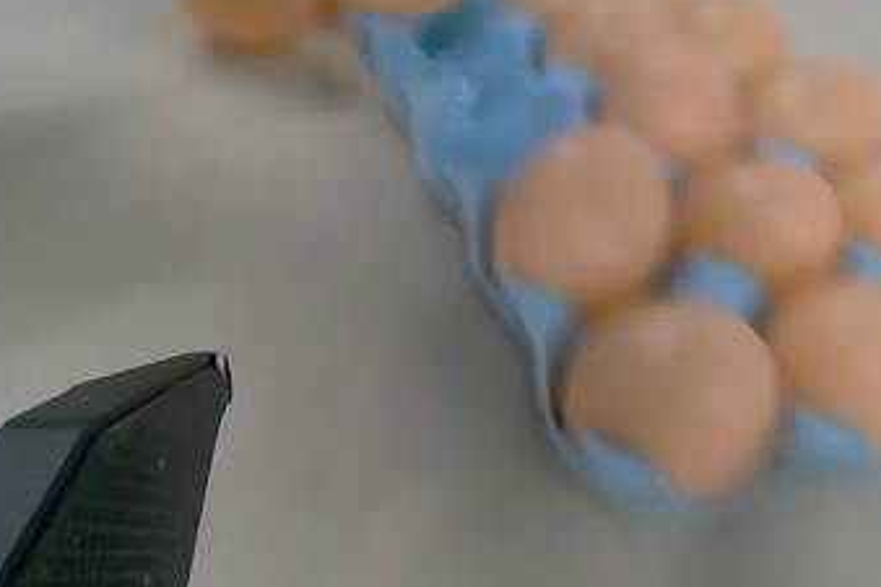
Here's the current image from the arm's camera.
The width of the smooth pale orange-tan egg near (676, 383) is 4.3 cm.
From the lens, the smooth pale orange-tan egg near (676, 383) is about 20.2 cm away.
